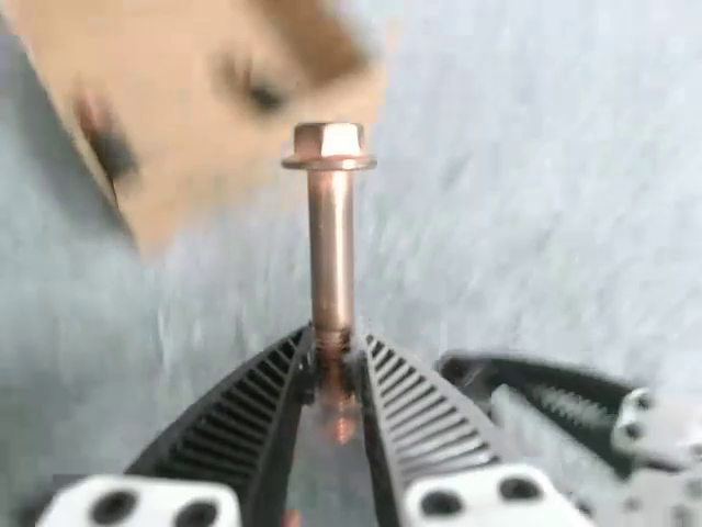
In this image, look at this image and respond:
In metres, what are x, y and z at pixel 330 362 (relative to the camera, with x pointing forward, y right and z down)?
(0.118, -0.005, 0.024)

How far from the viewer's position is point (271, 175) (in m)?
0.268

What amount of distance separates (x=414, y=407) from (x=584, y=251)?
0.240 meters

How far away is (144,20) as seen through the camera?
11.92 inches

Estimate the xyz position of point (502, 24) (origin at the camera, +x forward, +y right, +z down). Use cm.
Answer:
(35.0, 10.7, -16.8)

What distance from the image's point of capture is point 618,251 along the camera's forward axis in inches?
11.79

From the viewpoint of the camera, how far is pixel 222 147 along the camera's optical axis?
0.223m

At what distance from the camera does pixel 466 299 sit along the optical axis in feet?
0.895

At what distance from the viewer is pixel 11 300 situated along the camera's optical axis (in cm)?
23.7

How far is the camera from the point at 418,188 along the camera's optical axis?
294mm

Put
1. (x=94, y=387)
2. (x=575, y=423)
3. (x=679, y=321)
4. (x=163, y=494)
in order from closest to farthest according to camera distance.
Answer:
(x=163, y=494) → (x=575, y=423) → (x=94, y=387) → (x=679, y=321)

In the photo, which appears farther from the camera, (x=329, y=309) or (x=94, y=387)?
(x=94, y=387)

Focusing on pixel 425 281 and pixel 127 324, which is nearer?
pixel 127 324

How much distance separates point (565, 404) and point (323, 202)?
120 millimetres

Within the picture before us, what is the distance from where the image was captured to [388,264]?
0.273 meters

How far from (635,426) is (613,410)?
0.41 inches

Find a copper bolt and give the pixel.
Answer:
(328, 240)

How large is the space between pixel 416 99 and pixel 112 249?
0.658ft
